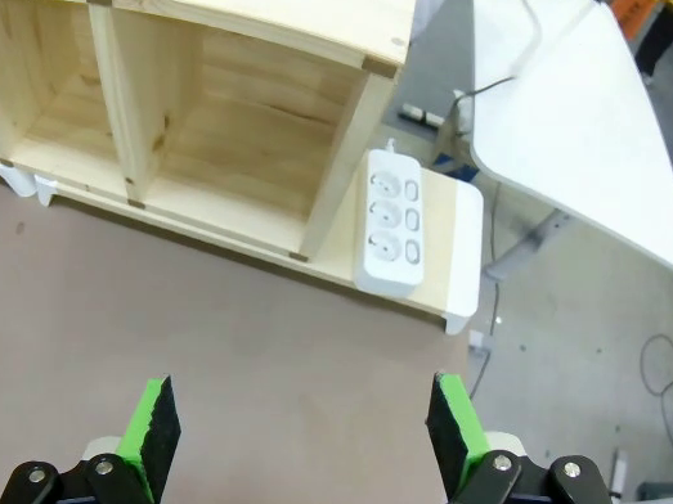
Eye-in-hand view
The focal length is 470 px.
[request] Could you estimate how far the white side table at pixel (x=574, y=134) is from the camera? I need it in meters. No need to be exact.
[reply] 0.83 meters
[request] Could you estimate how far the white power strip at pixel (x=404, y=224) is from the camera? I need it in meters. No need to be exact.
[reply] 0.52 meters
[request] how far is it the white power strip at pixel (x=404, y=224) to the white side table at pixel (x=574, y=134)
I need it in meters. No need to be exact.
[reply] 0.60 meters
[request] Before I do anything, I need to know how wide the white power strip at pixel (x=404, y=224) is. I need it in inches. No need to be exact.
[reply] 3 inches
